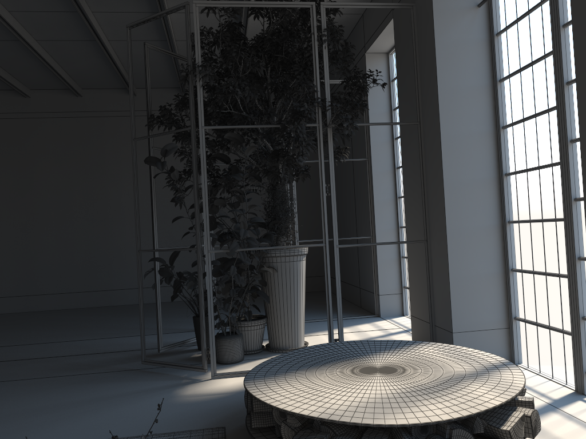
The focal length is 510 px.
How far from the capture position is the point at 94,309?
31.6ft

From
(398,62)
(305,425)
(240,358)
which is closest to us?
(305,425)

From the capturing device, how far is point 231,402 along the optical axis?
152 inches

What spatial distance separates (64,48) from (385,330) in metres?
6.44

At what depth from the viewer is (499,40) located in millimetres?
4506

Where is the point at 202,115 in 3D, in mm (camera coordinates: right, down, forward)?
(-818, -942, 4575)

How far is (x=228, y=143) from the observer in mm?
5074

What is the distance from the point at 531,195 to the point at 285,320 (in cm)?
269

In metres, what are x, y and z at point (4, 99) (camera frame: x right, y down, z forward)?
(-5.60, -2.33, 9.85)

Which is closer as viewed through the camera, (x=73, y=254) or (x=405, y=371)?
(x=405, y=371)

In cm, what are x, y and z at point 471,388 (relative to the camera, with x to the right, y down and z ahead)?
(96, 91, 274)

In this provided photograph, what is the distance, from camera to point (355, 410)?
2.53m

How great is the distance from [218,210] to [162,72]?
15.9ft

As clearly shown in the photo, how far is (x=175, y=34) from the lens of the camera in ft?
24.9

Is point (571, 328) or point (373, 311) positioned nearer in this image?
point (571, 328)

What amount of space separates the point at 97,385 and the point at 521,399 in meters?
3.47

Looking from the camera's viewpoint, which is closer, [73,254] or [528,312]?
[528,312]

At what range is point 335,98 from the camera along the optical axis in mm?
5454

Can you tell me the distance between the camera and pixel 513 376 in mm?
2903

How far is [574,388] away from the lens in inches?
147

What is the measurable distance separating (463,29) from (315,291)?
6.92m

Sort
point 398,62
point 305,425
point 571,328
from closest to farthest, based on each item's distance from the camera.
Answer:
point 305,425 < point 571,328 < point 398,62

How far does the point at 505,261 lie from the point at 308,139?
2.08 m
